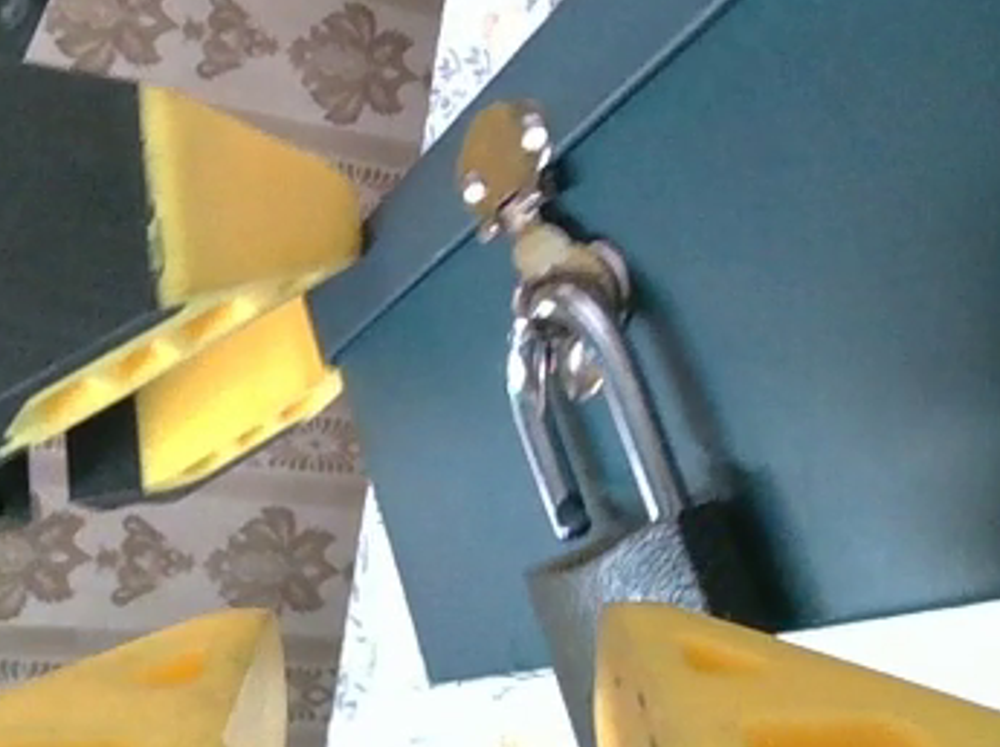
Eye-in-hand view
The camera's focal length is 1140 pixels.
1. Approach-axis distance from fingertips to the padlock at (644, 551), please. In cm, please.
Close to 2.1 cm.
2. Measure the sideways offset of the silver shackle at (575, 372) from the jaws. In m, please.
My estimate is 0.017 m to the right.
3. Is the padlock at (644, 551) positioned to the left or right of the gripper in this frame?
Should be right.
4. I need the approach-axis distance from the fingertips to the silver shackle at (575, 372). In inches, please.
Something like 1.8 in.
